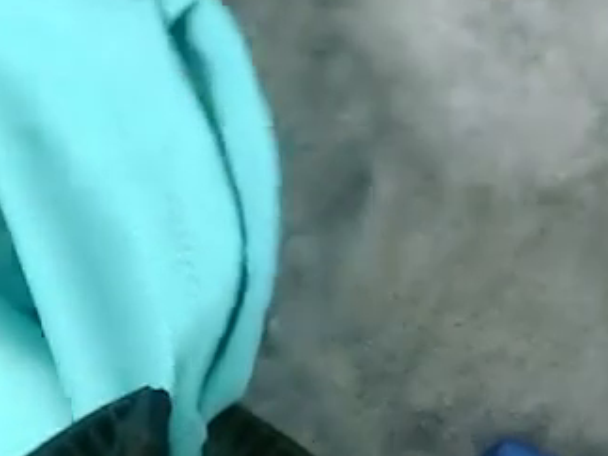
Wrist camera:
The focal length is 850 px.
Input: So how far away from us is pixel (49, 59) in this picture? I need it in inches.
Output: Around 5.3 in.
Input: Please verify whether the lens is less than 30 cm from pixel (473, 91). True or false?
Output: True.
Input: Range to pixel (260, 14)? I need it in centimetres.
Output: Around 14.6 cm.
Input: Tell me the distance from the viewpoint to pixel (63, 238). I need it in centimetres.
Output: Around 14.2 cm.
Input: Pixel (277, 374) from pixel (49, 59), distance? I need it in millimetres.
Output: Around 81 mm.
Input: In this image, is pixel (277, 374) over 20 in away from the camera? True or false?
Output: False.
